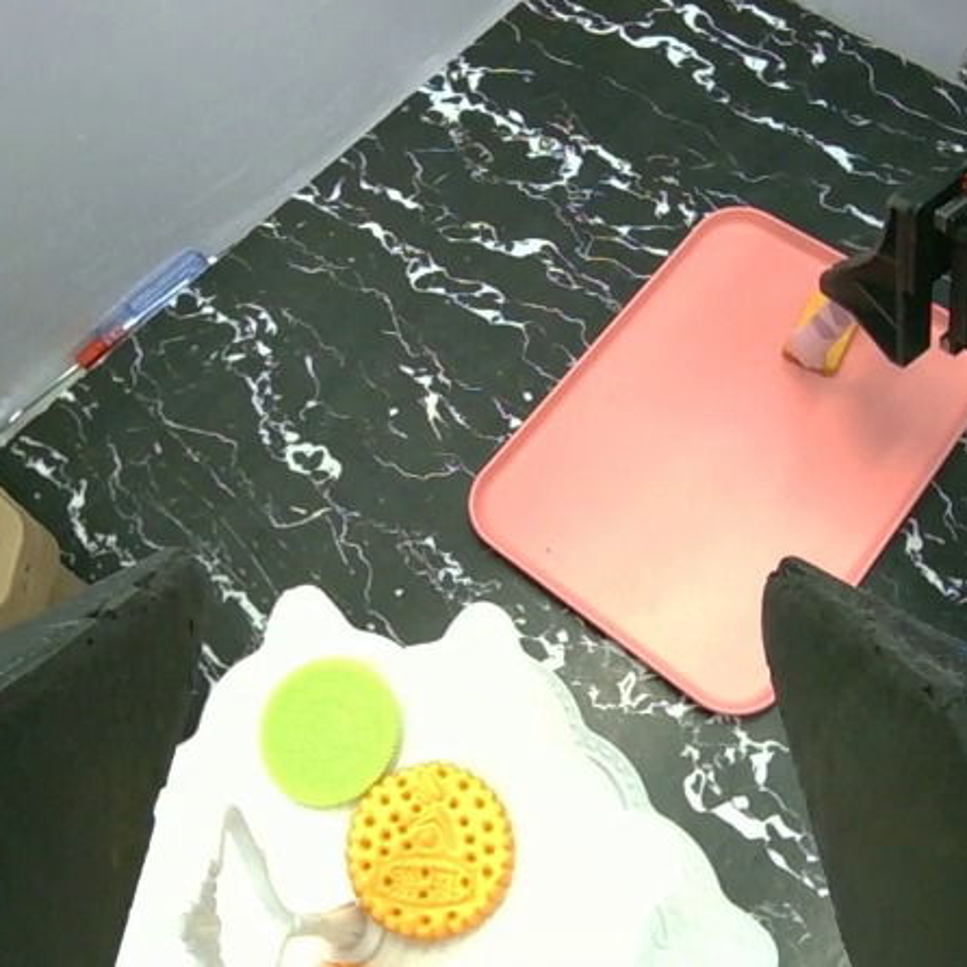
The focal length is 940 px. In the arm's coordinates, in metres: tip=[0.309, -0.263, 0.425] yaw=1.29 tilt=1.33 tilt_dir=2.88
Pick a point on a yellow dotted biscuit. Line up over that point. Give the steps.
Yellow dotted biscuit: pixel (432, 827)
Going straight down, the gripper lands at: (524, 733)
Error right in the picture: about -0.027 m
Error up in the picture: about -0.026 m
Picture right, in the arm's axes = (cos(yaw), sin(yaw)) = (cos(1.29), sin(1.29)) = (0.277, 0.961)
Picture up, in the arm's axes = (-sin(yaw), cos(yaw)) = (-0.961, 0.277)
Move = error right * picture right + error up * picture up = -0.027 * (0.277, 0.961) + (-0.026) * (-0.961, 0.277) = (0.018, -0.033) m
Goal = tip + move = (0.309, -0.263) + (0.018, -0.033) = (0.327, -0.296) m
Distance to move = sqrt(0.018^2 + (-0.033)^2) = 0.038 m
Lined up to begin with (within 0.02 m)? 0.038 >= 0.02, so no
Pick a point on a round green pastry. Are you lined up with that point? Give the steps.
Round green pastry: pixel (330, 716)
Going straight down, the gripper lands at: (524, 733)
Error right in the picture: about -0.060 m
Error up in the picture: about 0.005 m
Picture right, in the arm's axes = (cos(yaw), sin(yaw)) = (cos(1.29), sin(1.29)) = (0.277, 0.961)
Picture up, in the arm's axes = (-sin(yaw), cos(yaw)) = (-0.961, 0.277)
Move = error right * picture right + error up * picture up = -0.060 * (0.277, 0.961) + 0.005 * (-0.961, 0.277) = (-0.021, -0.056) m
Goal = tip + move = (0.309, -0.263) + (-0.021, -0.056) = (0.288, -0.319) m
Distance to move = sqrt((-0.021)^2 + (-0.056)^2) = 0.060 m
Lined up (within 0.02 m)? 0.060 >= 0.02, so no
